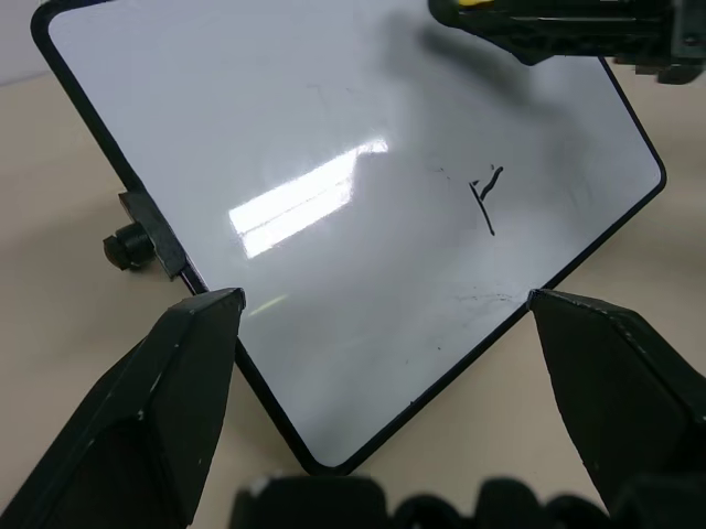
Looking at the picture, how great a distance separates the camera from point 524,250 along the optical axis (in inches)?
7.29

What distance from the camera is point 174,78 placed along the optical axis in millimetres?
140

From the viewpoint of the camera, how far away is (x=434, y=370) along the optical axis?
0.158m

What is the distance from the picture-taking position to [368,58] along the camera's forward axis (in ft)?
0.565

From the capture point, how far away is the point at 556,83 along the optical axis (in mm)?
210

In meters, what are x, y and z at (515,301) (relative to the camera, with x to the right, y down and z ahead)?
(0.067, 0.015, 0.178)

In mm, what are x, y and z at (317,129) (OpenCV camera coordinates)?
(-13, -49, 157)

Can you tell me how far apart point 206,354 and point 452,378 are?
4.21 inches

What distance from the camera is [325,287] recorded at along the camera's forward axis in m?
0.147

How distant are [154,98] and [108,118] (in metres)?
0.015

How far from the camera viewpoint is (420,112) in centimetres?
17.6

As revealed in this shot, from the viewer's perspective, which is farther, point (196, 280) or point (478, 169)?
point (478, 169)

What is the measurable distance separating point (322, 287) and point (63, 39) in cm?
11.0

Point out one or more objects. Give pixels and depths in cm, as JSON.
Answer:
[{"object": "drawings", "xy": [485, 200], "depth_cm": 18.1}]

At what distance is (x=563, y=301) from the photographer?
92 millimetres

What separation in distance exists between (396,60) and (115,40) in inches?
4.04

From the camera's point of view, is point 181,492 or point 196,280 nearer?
point 181,492

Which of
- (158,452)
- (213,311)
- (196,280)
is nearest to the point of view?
(158,452)
